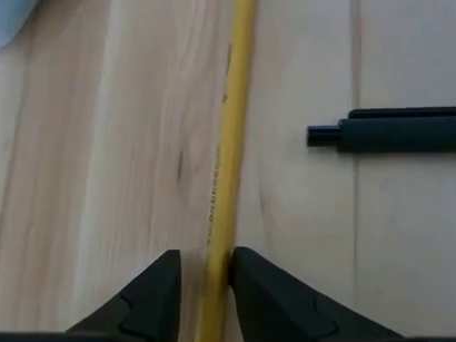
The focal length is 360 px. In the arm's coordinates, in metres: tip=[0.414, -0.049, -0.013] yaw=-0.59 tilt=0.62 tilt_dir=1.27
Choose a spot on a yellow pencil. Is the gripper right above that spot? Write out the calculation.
Yellow pencil: pixel (221, 177)
Spot straight below the gripper: (210, 267)
Error right in the image ≈ 0.005 m
Error up in the image ≈ 0.025 m
Image right, in the arm's axes = (cos(yaw), sin(yaw)) = (cos(-0.59), sin(-0.59)) = (0.831, -0.556)
Image up, in the arm's axes = (-sin(yaw), cos(yaw)) = (0.556, 0.831)
Move = error right * image right + error up * image up = 0.005 * (0.831, -0.556) + 0.025 * (0.556, 0.831) = (0.018, 0.018) m
Target = tip + move = (0.414, -0.049) + (0.018, 0.018) = (0.432, -0.031) m
Distance to move = sqrt(0.018^2 + 0.018^2) = 0.025 m
Lined up (within 0.02 m)? 0.025 >= 0.02, so no
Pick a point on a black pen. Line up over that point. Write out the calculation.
Black pen: pixel (426, 129)
Spot straight below the gripper: (210, 267)
Error right in the image ≈ 0.058 m
Error up in the image ≈ 0.033 m
Image right, in the arm's axes = (cos(yaw), sin(yaw)) = (cos(-0.59), sin(-0.59)) = (0.831, -0.556)
Image up, in the arm's axes = (-sin(yaw), cos(yaw)) = (0.556, 0.831)
Move = error right * image right + error up * image up = 0.058 * (0.831, -0.556) + 0.033 * (0.556, 0.831) = (0.067, -0.005) m
Target = tip + move = (0.414, -0.049) + (0.067, -0.005) = (0.481, -0.054) m
Distance to move = sqrt(0.067^2 + (-0.005)^2) = 0.067 m
Already lined up (within 0.02 m)? 0.067 >= 0.02, so no
